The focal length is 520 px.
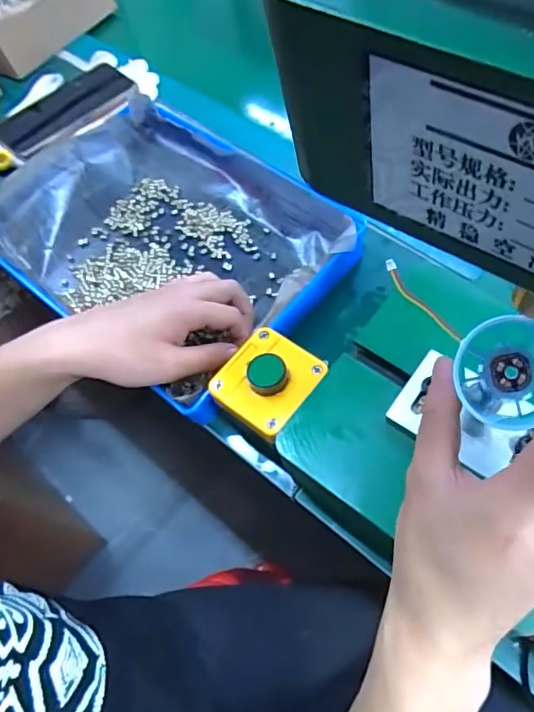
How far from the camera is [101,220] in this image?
0.55 metres

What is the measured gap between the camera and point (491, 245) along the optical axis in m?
0.10

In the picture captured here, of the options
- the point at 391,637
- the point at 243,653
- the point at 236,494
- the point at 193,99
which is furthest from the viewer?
the point at 236,494

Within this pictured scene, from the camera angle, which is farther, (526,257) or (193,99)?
(193,99)

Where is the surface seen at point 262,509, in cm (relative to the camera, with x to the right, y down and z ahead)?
(-0.1, 31.3, 107.9)

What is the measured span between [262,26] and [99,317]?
0.91m

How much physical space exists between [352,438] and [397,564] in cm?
10.5

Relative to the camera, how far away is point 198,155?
558mm

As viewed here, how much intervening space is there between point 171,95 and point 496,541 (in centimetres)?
64.0

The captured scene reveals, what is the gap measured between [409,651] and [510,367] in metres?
0.14

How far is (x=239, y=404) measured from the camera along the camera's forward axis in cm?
37.8

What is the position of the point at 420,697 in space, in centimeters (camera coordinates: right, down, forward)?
(7.2, 15.7, 23.4)

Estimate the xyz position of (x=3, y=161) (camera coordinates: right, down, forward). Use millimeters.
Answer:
(-278, -212, 597)

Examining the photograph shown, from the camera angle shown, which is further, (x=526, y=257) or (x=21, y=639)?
(x=21, y=639)

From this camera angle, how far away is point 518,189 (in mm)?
83

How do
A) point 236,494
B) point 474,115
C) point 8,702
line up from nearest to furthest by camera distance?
point 474,115 → point 8,702 → point 236,494

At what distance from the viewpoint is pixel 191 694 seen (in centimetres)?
45.2

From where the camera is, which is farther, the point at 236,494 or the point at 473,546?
the point at 236,494

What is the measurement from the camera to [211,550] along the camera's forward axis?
1086 mm

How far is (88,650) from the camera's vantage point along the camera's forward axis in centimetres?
37.2

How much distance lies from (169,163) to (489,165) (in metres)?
0.54

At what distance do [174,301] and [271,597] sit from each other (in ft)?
1.04

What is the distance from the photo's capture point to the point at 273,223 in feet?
1.68
